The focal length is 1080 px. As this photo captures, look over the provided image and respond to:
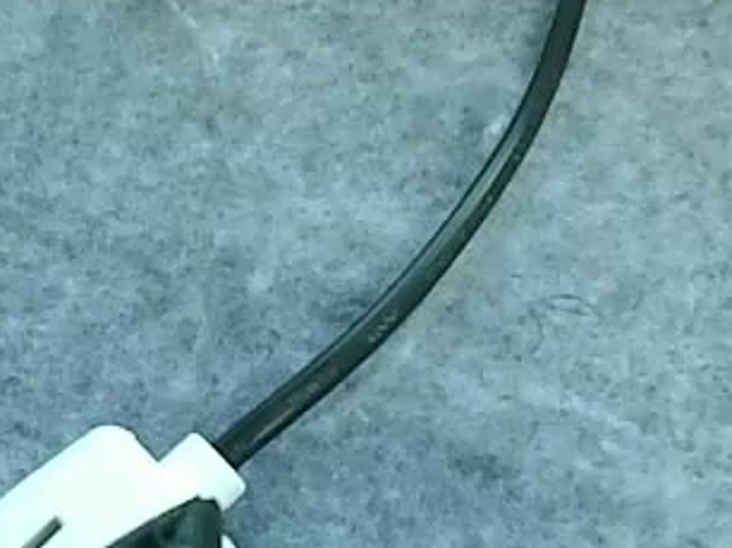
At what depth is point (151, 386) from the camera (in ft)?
0.570

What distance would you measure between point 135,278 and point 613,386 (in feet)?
0.266

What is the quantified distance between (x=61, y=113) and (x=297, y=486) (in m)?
0.084

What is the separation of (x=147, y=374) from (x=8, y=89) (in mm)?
65

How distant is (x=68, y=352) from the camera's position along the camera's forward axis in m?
0.177

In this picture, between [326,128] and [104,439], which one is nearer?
[104,439]

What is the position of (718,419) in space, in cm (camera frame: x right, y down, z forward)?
(5.5, 2.3, 17.0)

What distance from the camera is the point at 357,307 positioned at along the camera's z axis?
179 mm

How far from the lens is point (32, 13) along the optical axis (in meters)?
0.209

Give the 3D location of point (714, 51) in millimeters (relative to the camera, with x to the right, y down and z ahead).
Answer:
(63, -40, 201)

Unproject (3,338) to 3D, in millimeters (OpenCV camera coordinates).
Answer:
(-61, 11, 178)

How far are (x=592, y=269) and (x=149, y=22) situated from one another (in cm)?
9.6

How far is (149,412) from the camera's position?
0.564 feet

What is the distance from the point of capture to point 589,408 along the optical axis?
0.171 meters

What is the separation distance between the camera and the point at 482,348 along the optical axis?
0.575ft

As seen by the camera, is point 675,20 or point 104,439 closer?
point 104,439

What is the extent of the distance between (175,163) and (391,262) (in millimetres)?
43

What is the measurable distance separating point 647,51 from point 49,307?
11.6cm

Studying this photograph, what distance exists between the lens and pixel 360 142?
7.62 inches

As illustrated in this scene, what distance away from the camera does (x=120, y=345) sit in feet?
0.581
